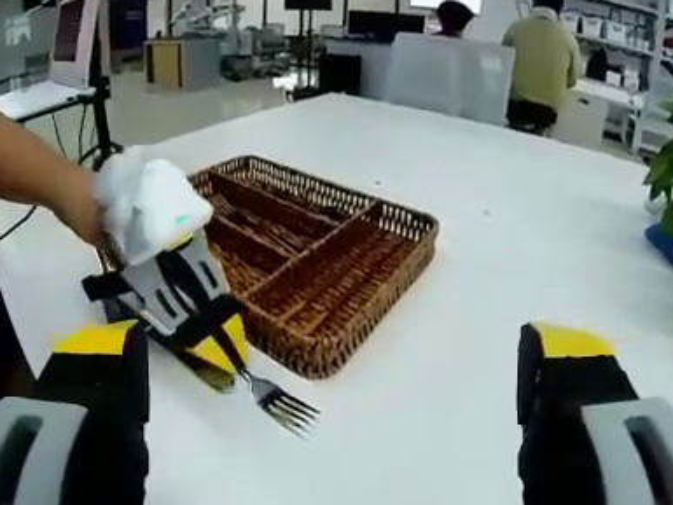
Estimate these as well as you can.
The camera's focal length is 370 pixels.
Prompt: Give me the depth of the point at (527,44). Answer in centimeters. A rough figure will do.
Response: Estimated at 173 cm.

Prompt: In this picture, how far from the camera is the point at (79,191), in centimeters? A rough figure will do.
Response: Estimated at 24 cm.

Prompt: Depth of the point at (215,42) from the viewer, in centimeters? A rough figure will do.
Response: It's 473 cm away.

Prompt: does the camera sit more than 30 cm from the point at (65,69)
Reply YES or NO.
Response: YES

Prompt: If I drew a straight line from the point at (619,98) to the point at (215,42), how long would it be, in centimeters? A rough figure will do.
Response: About 530 cm, straight-line.

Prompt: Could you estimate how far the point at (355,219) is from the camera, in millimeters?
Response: Its depth is about 450 mm.

